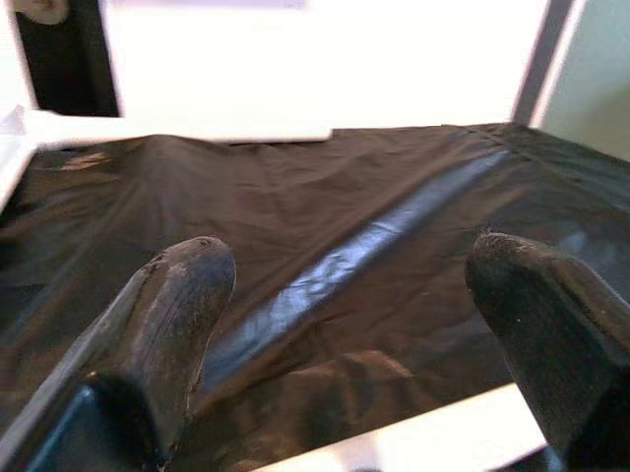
Q: between the point at (177,337) and the point at (219,153) which is further from camera
A: the point at (219,153)
Q: Which of the point at (112,137) and the point at (185,45) is at the front, depth-wise?
A: the point at (112,137)
Q: Quick one: the point at (87,278) nearer the lens than the point at (532,329)? (Y/N)
A: N
Q: Estimate the camera's range to the point at (53,258). (in centimetres)
A: 28.6 cm
